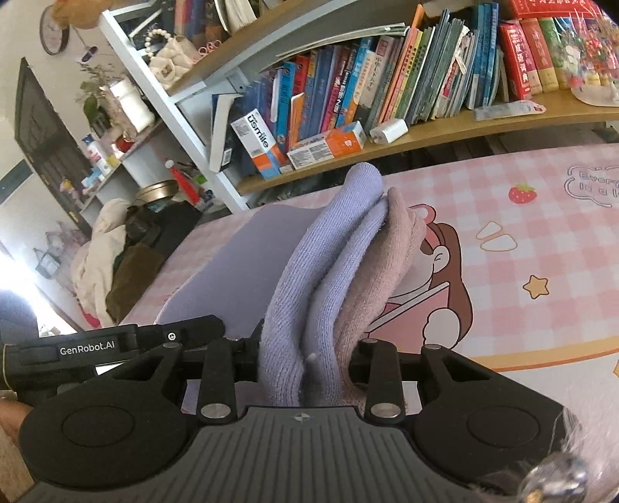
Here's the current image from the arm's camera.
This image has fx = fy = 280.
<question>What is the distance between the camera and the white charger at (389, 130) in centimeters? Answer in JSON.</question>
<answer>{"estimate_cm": 42.0}</answer>
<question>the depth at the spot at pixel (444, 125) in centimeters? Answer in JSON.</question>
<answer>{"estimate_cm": 39.4}</answer>
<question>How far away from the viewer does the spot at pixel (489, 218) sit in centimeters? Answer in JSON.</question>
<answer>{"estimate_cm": 26.6}</answer>
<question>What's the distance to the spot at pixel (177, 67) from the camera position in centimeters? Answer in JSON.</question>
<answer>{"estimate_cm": 44.5}</answer>
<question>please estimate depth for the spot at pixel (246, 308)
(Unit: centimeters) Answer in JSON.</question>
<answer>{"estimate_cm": 16.3}</answer>
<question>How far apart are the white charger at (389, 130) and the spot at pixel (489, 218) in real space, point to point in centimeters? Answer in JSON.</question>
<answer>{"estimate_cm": 23.4}</answer>
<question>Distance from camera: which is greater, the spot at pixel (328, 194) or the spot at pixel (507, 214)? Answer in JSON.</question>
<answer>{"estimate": "spot at pixel (328, 194)"}</answer>
